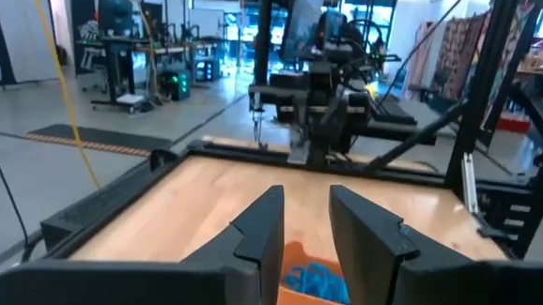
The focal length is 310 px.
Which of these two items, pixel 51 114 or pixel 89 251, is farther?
pixel 51 114

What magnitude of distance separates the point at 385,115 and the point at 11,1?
5.771 meters

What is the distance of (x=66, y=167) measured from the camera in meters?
2.544

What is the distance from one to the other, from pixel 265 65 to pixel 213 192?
2.275 ft

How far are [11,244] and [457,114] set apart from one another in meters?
2.169

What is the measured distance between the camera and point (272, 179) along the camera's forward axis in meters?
0.771

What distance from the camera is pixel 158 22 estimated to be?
4.699m

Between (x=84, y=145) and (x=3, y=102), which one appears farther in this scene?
(x=3, y=102)

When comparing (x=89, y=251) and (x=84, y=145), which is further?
(x=84, y=145)

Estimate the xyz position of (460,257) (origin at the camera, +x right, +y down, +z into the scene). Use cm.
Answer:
(3.8, 2.1, 5.9)

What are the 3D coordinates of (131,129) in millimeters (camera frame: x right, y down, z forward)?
(-1622, -273, 3546)

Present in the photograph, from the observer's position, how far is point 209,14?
5.216 m

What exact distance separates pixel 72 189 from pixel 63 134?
4.404 ft

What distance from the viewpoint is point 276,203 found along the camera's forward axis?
0.288 ft

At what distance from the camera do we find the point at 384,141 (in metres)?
1.112

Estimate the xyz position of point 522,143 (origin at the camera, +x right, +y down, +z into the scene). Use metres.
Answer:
(3.178, -0.120, 3.720)

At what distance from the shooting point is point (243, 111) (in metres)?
4.676

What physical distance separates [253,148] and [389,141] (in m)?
0.525

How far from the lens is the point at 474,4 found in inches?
177.09

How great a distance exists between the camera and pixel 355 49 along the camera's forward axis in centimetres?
65.2

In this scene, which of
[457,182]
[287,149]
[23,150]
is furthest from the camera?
[23,150]

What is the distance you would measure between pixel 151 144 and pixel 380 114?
8.496 ft

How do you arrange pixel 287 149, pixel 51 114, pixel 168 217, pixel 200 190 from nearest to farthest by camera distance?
pixel 168 217 < pixel 200 190 < pixel 287 149 < pixel 51 114
